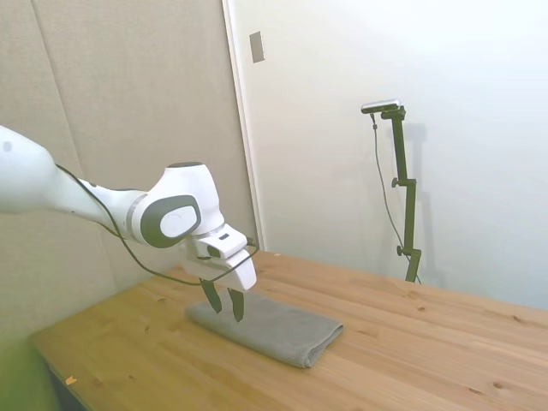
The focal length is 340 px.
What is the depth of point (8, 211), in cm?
41.2
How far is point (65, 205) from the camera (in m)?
0.540
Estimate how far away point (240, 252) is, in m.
0.641
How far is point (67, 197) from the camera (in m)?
0.539
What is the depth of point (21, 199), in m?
0.408
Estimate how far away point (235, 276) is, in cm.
63.0
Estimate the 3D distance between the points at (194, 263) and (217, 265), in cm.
7.5
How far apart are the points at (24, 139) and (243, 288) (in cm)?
40.9
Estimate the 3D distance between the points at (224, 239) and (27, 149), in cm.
33.4
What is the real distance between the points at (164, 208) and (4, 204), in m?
0.206
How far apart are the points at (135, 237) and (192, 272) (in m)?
0.202
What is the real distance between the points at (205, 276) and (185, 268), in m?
0.071
